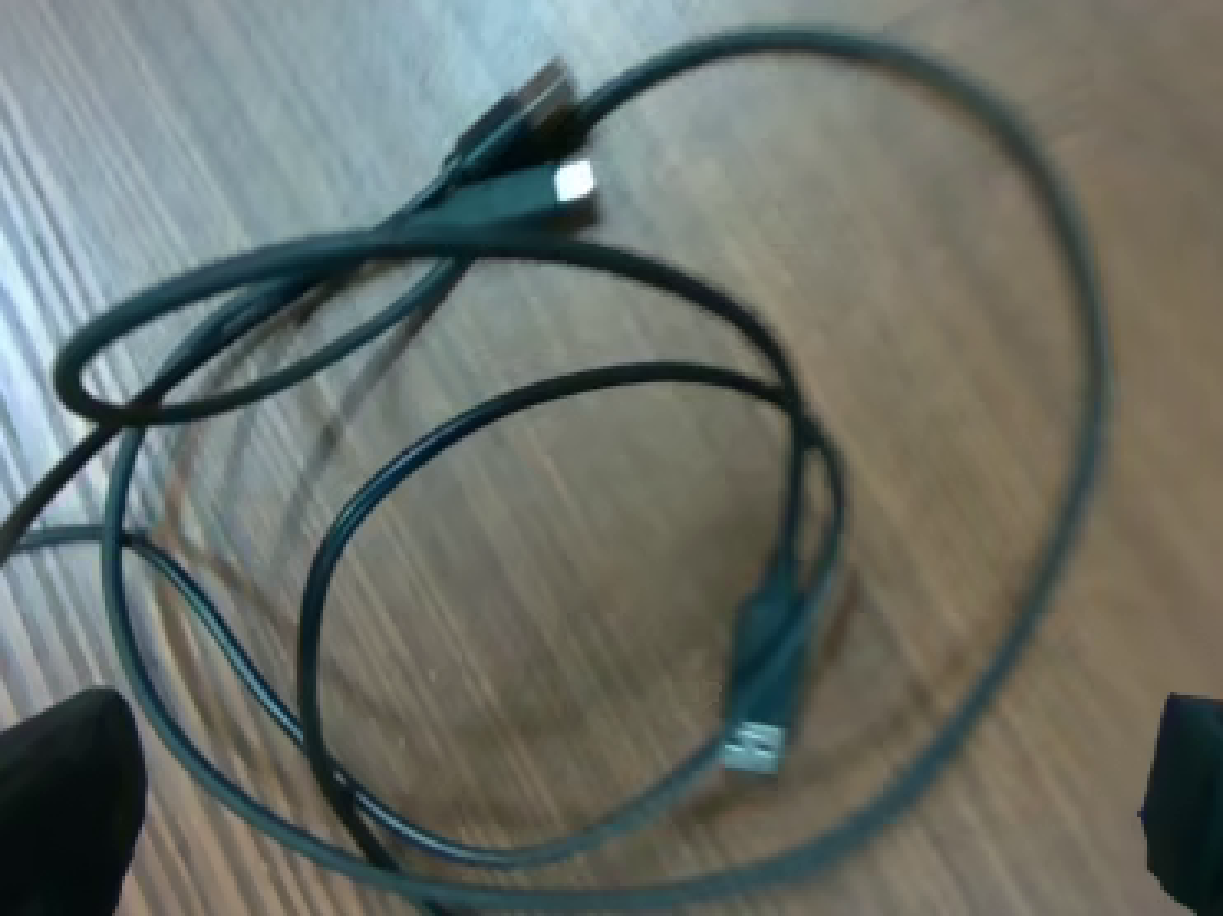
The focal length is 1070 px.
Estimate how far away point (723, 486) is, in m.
0.230
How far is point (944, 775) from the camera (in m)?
0.219
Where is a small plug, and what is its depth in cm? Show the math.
Pixel: (763, 693)
Edge pixels: (751, 773), (777, 591)
Apparent span = sqrt((777 - 751)^2 + (773 - 591)^2) = 184 px
Real span ≈ 3.8 cm
Distance from the camera = focal length * real span / apparent span = 1070 * 3.8 / 184 = 22.1 cm
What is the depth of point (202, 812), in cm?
22.7
